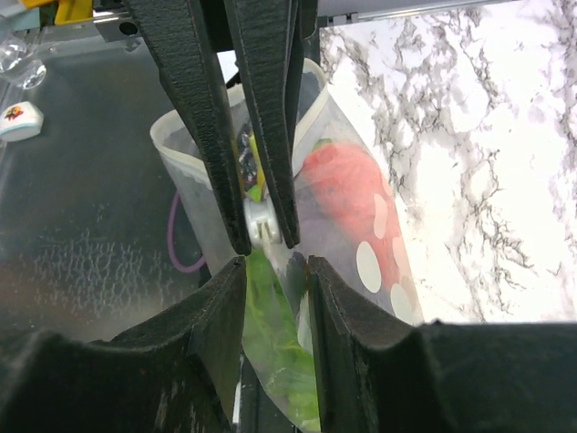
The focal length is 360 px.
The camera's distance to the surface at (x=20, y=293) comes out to 0.500 metres.
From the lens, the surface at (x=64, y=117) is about 0.609 metres away.
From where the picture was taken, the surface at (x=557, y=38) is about 0.476 metres away.
